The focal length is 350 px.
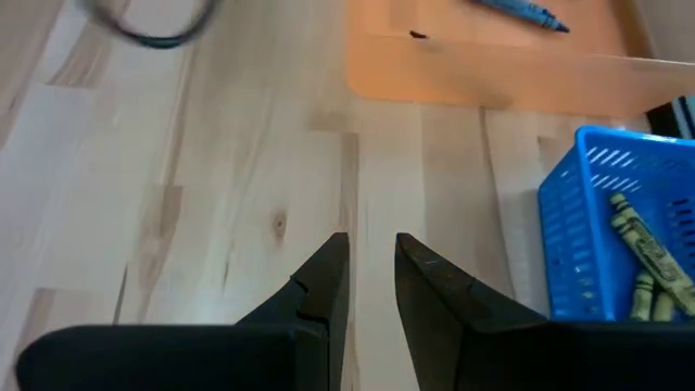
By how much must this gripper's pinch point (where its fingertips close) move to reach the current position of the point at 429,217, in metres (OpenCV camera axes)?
(0.043, -0.003, 0.119)

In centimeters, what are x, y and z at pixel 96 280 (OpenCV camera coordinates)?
(-13.8, 4.9, 19.4)

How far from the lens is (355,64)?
225 millimetres

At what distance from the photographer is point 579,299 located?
184mm

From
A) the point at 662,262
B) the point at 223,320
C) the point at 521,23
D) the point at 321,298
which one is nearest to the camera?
the point at 321,298

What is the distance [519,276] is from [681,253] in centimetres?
10.8

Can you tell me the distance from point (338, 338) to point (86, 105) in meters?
0.24

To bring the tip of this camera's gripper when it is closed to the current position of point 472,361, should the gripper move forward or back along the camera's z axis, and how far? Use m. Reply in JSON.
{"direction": "back", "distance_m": 0.049}

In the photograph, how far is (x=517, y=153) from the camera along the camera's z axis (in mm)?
252

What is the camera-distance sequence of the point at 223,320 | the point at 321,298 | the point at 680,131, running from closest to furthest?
the point at 321,298 < the point at 223,320 < the point at 680,131

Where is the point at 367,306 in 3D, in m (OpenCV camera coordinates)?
(0.013, 0.066, 0.205)

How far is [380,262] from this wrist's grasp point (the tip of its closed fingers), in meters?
0.11

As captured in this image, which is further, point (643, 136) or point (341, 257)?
point (643, 136)

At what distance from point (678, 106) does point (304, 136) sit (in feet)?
0.90

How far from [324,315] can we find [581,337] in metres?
0.04

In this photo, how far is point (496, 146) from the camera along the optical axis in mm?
252

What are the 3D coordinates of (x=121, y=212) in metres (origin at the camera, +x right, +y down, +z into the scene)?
(-0.133, 0.011, 0.208)

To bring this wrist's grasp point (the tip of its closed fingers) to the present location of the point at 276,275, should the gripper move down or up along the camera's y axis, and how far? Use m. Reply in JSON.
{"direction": "down", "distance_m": 0.029}

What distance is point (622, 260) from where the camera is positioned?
0.23 m

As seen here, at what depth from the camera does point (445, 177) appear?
239 mm

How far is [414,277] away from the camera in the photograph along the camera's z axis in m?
0.09

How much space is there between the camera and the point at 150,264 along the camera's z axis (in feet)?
0.66

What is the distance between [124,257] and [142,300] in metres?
0.03

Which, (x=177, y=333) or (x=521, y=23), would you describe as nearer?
(x=177, y=333)

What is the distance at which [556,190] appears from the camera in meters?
0.21

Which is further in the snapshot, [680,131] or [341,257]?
[680,131]

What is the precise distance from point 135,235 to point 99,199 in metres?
0.03
